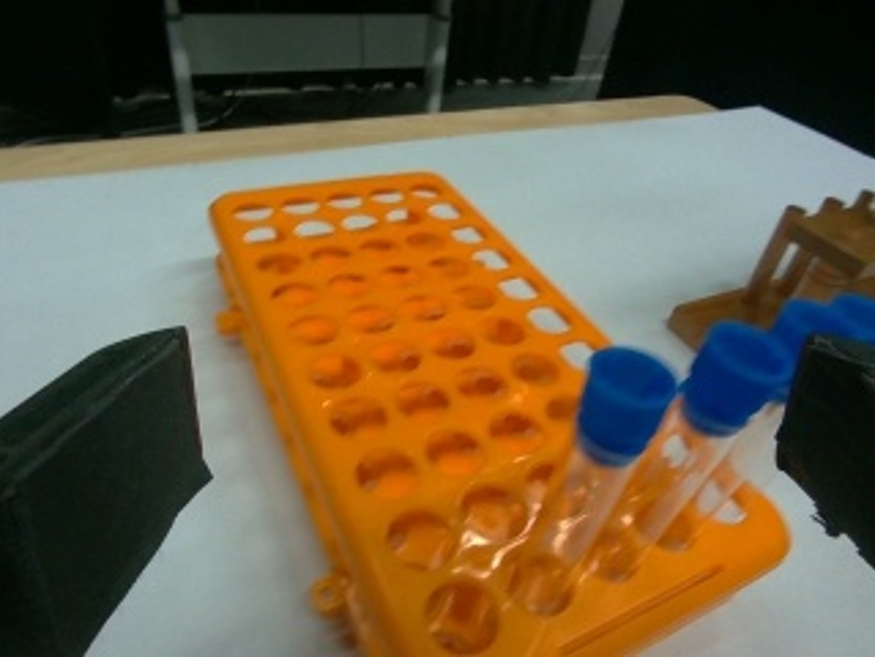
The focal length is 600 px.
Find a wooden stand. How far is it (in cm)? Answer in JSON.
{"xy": [873, 258], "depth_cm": 23.2}
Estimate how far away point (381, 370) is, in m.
0.204
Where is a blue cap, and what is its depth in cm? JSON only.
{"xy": [630, 387], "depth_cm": 10.8}
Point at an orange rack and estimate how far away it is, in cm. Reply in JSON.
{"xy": [422, 346], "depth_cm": 21.6}
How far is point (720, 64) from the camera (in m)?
1.252
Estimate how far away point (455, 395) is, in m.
0.199
